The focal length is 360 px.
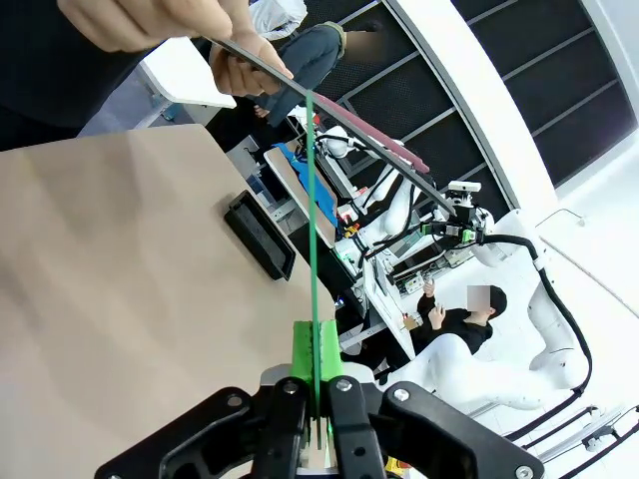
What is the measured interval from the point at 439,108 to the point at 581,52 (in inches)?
96.48

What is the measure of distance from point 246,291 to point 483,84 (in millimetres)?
4458

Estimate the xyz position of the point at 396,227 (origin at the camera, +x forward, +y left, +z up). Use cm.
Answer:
(184.5, -40.3, 9.3)

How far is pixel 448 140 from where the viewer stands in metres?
4.37

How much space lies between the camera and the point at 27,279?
9.77 inches

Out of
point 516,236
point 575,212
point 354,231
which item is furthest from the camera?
point 575,212

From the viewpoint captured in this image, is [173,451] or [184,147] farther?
[184,147]

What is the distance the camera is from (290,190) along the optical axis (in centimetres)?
179.8

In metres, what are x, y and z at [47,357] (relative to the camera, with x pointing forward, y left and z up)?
(0.231, 0.226, -0.094)

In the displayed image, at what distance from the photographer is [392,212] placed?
1862 mm

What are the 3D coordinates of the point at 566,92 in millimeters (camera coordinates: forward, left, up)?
(3858, -3422, 2111)

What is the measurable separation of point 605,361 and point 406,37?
13.496 ft

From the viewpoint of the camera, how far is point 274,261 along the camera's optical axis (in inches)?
27.69

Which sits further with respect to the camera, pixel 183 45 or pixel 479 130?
pixel 479 130

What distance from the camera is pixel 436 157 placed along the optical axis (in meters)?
4.46

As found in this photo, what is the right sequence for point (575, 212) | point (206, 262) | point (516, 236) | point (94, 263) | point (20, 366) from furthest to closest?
point (575, 212), point (516, 236), point (206, 262), point (94, 263), point (20, 366)

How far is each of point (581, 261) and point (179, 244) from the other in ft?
13.02

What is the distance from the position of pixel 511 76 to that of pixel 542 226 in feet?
6.60

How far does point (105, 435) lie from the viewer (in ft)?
0.78

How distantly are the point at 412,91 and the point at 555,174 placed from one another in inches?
92.60

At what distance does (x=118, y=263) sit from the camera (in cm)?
37.1

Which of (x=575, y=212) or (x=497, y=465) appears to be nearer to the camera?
(x=497, y=465)

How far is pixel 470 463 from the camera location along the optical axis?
75 mm
